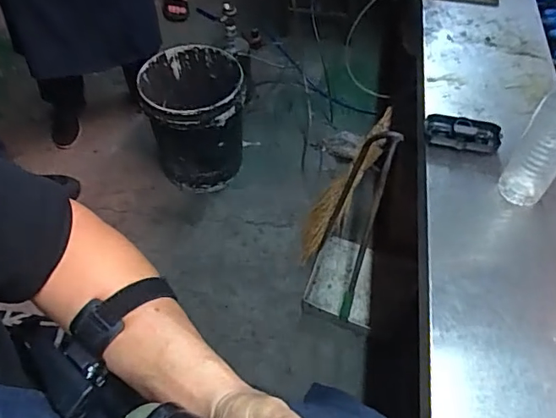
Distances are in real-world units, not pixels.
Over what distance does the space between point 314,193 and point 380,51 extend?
32.21 inches

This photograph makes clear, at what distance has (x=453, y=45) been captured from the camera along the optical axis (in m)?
0.938

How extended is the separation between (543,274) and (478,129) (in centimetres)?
23.2

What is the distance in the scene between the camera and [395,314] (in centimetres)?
149.0

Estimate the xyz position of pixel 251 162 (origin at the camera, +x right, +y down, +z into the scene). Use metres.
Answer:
(-0.094, -0.166, 1.742)

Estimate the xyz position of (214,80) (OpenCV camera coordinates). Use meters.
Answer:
(-0.207, -0.415, 1.590)

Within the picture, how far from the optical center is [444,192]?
0.710 m

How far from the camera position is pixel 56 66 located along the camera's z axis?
148.3cm

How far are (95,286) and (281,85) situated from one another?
62.89 inches

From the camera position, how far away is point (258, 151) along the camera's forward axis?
5.803ft

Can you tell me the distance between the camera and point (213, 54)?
152.9cm

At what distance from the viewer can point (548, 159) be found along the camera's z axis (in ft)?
2.051

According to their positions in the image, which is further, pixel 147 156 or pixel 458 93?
pixel 147 156

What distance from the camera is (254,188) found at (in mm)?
1662

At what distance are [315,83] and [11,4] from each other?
1081 millimetres

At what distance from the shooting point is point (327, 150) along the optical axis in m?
1.752

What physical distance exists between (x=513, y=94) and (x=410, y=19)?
3.979 feet

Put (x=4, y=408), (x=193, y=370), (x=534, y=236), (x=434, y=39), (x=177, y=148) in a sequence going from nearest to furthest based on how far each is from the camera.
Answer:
(x=4, y=408) < (x=193, y=370) < (x=534, y=236) < (x=434, y=39) < (x=177, y=148)

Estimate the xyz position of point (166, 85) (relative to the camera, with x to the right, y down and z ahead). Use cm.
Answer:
(-35.8, -39.6, 157.1)

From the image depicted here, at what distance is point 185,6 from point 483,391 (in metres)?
2.152

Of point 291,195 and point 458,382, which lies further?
point 291,195

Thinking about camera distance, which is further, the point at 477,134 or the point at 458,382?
the point at 477,134

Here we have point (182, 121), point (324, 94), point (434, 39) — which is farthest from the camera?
point (324, 94)
